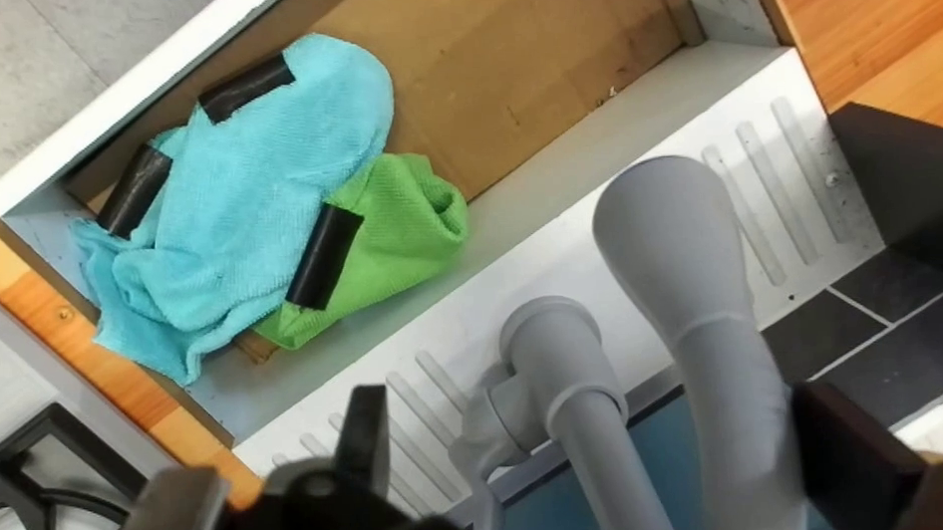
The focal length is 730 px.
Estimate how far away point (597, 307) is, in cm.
36.0
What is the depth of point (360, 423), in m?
0.135
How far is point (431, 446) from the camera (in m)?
0.379
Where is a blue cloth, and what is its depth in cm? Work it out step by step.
Location: (188, 281)
Edge pixels: (101, 344), (373, 57)
Apparent size = √((373 − 101)² + (344 − 57)²) = 395 px
Physical size ≈ 19.3 cm
Depth = focal length × physical size / apparent size = 730 × 19.3 / 395 = 35.7 cm
